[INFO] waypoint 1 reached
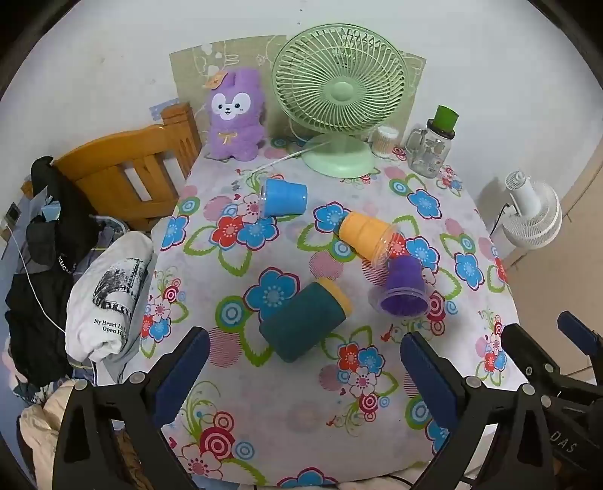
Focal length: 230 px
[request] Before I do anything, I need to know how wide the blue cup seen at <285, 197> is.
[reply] 7.2 cm
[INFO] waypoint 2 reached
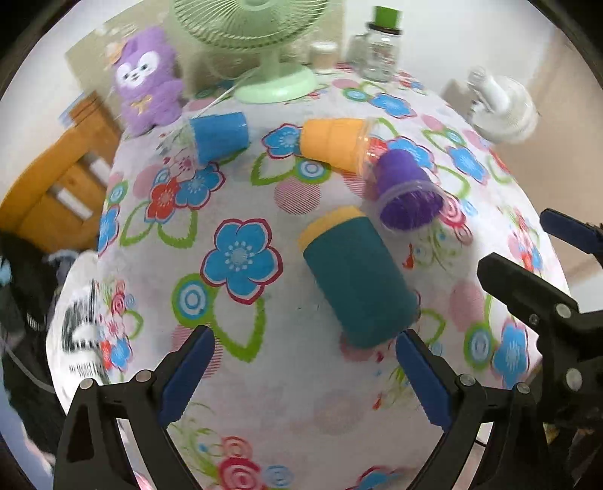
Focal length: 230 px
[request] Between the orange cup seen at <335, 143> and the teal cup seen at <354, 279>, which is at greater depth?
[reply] the orange cup
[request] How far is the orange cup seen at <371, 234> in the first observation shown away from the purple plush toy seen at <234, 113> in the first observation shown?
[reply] 37.9 cm
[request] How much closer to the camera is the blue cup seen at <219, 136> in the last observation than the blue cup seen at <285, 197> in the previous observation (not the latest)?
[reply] 13.0 cm
